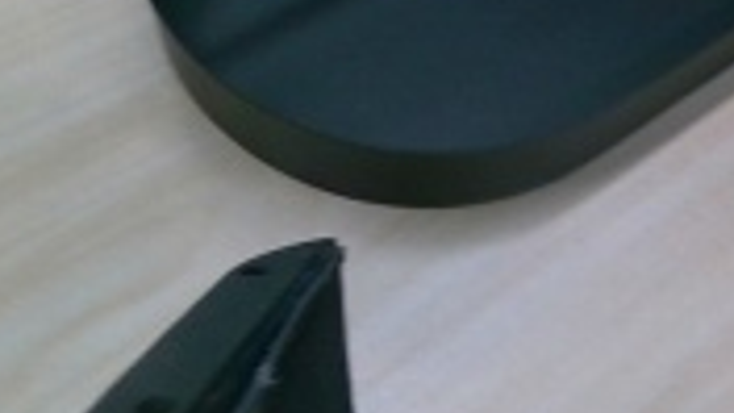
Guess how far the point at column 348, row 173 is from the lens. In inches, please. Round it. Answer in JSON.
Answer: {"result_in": 9}
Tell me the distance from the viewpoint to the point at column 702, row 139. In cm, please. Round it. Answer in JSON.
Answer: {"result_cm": 25}
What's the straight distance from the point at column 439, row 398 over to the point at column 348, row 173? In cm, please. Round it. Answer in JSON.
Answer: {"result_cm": 6}
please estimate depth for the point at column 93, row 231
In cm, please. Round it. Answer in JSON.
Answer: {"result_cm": 24}
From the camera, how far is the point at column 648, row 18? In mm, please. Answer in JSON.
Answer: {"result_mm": 265}
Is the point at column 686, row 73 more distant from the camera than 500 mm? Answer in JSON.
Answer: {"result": false}
